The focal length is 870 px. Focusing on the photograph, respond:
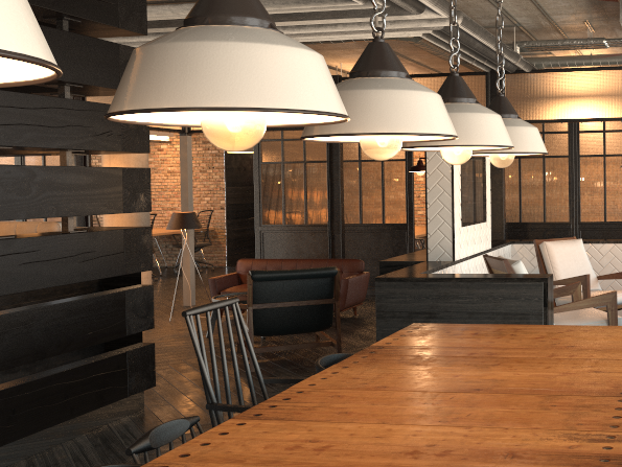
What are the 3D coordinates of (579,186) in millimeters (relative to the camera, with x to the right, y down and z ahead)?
(3287, -576, 10367)

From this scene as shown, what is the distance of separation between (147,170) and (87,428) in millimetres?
1648

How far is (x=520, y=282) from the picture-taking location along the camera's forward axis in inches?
218

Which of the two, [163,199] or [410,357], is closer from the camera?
[410,357]

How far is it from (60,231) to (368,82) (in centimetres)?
409

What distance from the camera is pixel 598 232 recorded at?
406 inches

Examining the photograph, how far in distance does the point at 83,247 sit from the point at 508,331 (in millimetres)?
2826

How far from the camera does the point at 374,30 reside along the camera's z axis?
202 cm

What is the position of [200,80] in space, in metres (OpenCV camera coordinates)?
(-0.15, -0.21, 1.27)

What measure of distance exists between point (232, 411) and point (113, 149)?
10.1ft

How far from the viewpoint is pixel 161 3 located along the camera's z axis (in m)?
8.20

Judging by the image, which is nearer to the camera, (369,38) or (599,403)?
(599,403)

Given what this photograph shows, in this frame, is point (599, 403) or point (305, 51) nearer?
point (305, 51)

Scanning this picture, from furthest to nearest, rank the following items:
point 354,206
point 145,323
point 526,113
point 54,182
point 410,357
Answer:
point 354,206, point 526,113, point 145,323, point 54,182, point 410,357

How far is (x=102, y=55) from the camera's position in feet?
18.8

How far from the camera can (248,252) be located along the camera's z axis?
57.1 ft

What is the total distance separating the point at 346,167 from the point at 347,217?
0.66 meters

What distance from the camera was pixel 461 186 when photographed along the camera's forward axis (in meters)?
7.09

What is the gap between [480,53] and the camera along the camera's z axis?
821 centimetres

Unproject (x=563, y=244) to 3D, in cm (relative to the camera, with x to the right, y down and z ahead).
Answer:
(236, 12, 794)

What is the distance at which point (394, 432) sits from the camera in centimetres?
236

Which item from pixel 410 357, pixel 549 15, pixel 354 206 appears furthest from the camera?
pixel 354 206

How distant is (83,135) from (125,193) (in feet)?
1.71
